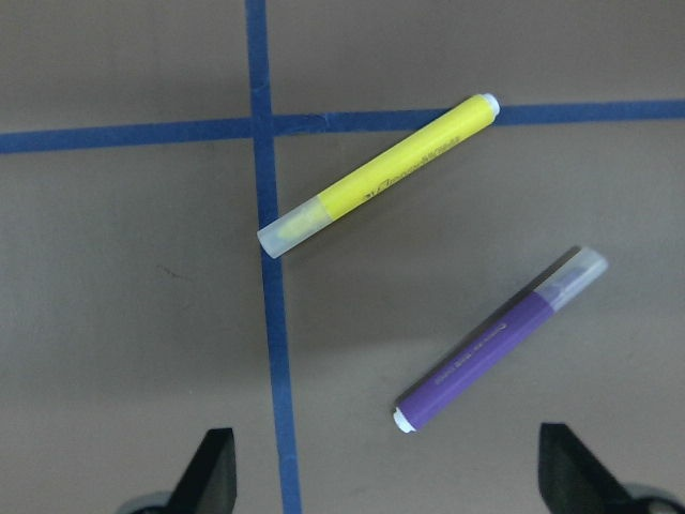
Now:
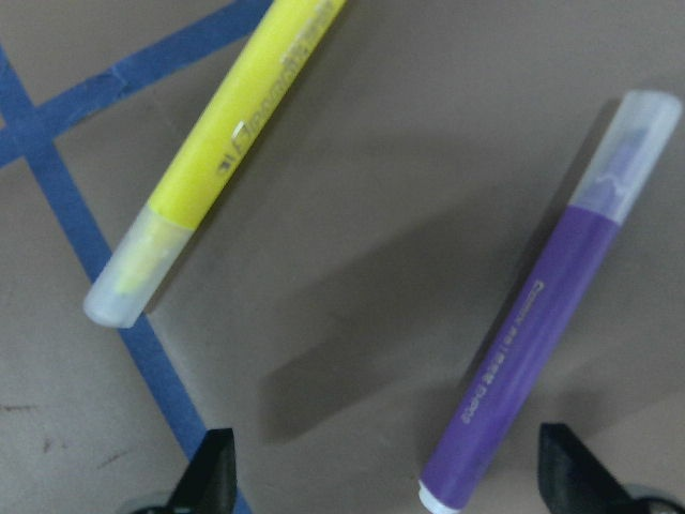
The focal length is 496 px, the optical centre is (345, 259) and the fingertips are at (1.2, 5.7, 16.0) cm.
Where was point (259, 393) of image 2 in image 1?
[325, 325]
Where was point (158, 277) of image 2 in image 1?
[304, 237]
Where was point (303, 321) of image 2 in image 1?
[366, 295]
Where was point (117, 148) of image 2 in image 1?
[307, 157]
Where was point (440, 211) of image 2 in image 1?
[465, 266]
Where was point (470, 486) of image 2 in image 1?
[427, 419]
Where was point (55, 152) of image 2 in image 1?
[271, 144]
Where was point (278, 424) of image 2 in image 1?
[328, 346]
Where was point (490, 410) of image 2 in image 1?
[452, 382]
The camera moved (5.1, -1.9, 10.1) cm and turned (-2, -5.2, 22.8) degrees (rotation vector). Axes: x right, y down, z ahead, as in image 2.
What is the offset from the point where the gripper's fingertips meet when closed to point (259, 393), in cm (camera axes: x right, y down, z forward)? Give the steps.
In image 1: (325, 325)
Lens distortion: small
Corrected for the turn = (325, 325) rotated by (2, 5.2, -22.8) degrees = (393, 302)
Parallax in x = 393 − 259 = 134 px
Pixels from centre = 393 − 345 = 48 px
Depth = (focal length × move right − pixels from centre × move ahead) ÷ parallax = (496 × 5.1 − 48 × 10.1) ÷ 134 = (2529.6 − 484.8) ÷ 134 = 2044.8 ÷ 134 = 15.3 cm
Right of the camera = (x − centre x) × depth ÷ focal length = (259 − 345) × 15.3 ÷ 496 = -2.7 cm
Down from the camera = (y − centre y) × depth ÷ focal length = (393 − 259) × 15.3 ÷ 496 = 4.1 cm
Offset = (right, down, depth) − fingertips = (-2.7, 4.1, 15.3) − (1.2, 5.7, 16.0) = (-3.9, -1.6, -0.7) cm
Would closing now pinch that exact spot? maybe
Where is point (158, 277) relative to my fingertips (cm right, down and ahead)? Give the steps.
In image 1: (304, 237)
Lens distortion: small
Corrected for the turn = (304, 237) rotated by (2, 5.2, -22.8) degrees = (339, 229)
Parallax in x = 339 − 158 = 181 px
Pixels from centre = 339 − 345 = -6 px
Depth = (focal length × move right − pixels from centre × move ahead) ÷ parallax = (496 × 5.1 − (-6) × 10.1) ÷ 181 = (2529.6 − (-60.6)) ÷ 181 = 2590.2 ÷ 181 = 14.3 cm
Right of the camera = (x − centre x) × depth ÷ focal length = (158 − 345) × 14.3 ÷ 496 = -5.4 cm
Down from the camera = (y − centre y) × depth ÷ focal length = (277 − 259) × 14.3 ÷ 496 = 0.5 cm
Offset = (right, down, depth) − fingertips = (-5.4, 0.5, 14.3) − (1.2, 5.7, 16.0) = (-6.6, -5.2, -1.7) cm
Would closing now pinch that exact spot? no
